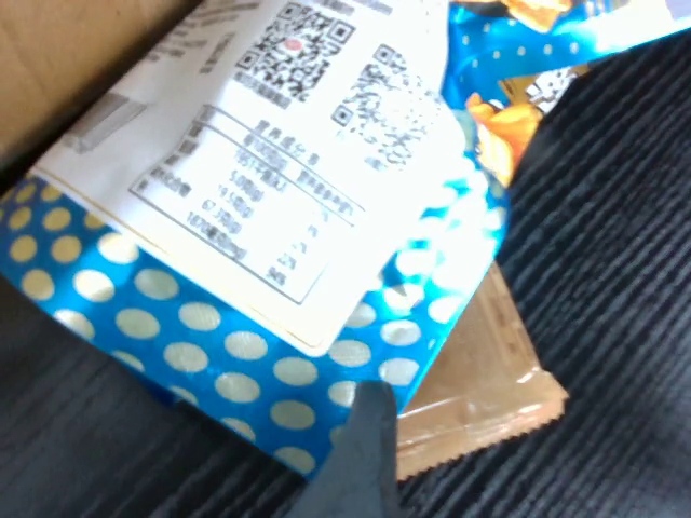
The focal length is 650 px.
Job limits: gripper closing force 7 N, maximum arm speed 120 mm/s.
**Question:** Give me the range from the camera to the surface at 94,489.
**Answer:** 0.159 m

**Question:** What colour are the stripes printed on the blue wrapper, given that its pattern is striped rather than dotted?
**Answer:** Dotted

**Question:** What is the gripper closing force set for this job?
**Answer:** The gripper closing force is set to 7 N.

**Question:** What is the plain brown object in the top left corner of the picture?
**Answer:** It looks like a piece of brown cardboard, perhaps part of a box.

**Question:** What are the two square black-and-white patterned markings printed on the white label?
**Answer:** QR codes

